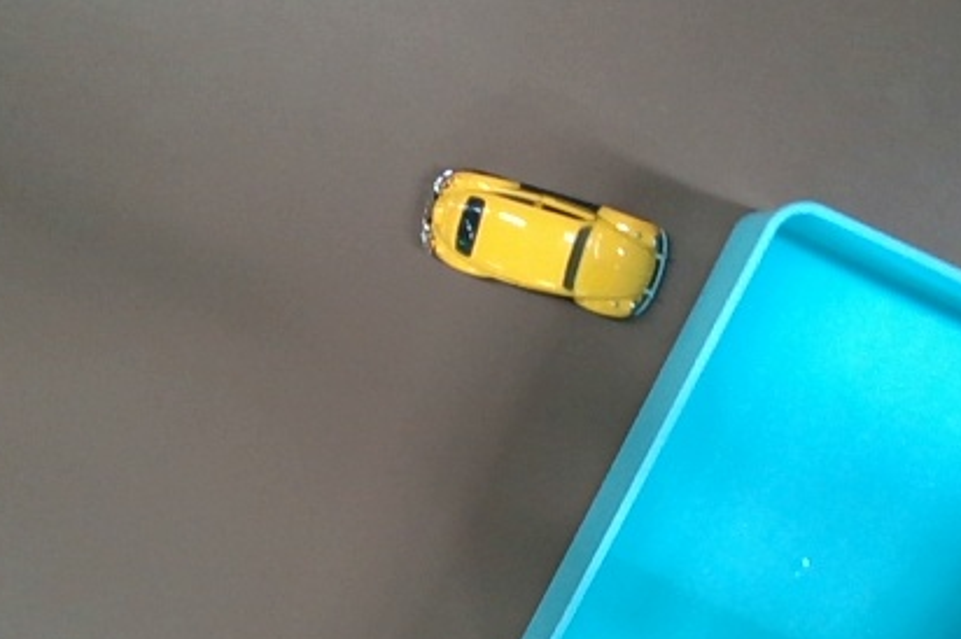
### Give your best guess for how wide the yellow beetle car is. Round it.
4 centimeters

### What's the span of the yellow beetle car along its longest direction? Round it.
11 centimeters

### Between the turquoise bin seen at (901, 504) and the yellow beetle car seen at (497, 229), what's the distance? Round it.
24 centimeters

